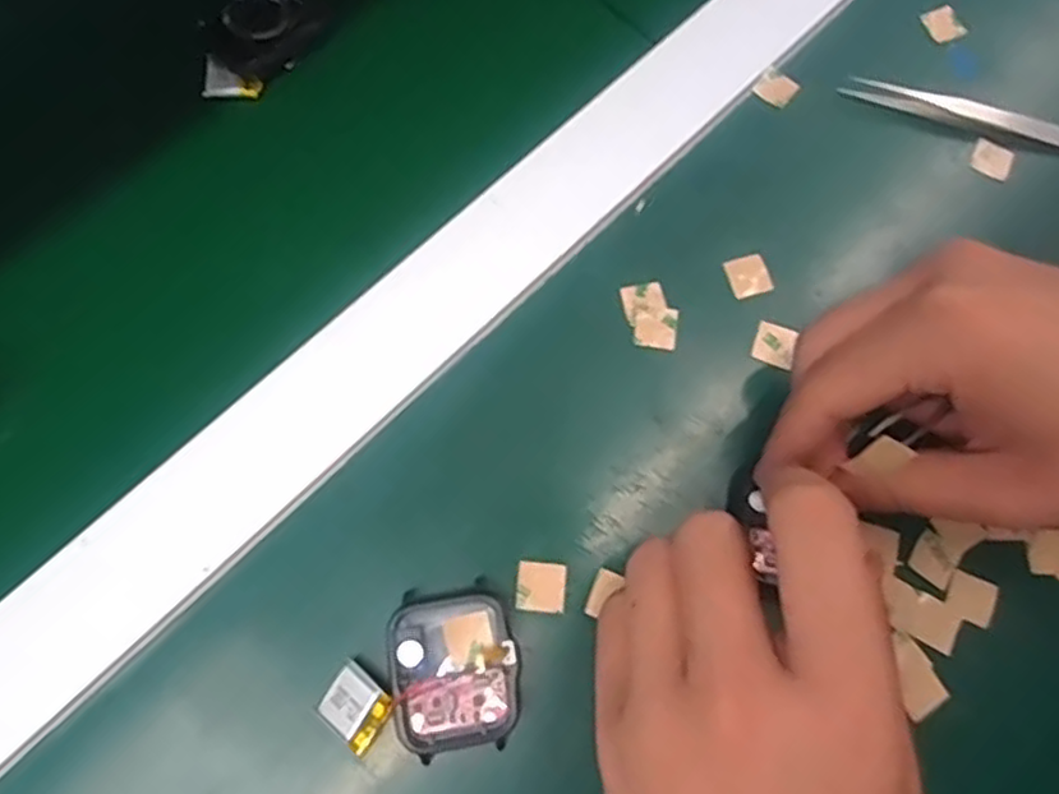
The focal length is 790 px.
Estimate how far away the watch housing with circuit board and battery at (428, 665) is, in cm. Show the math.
Edges: (318, 706), (521, 706)
Real size ≈ 6.3 cm
Apparent size = 521 - 318 = 203 px
Distance = focal length · real size / apparent size = 790 · 6.3 / 203 = 24.5 cm
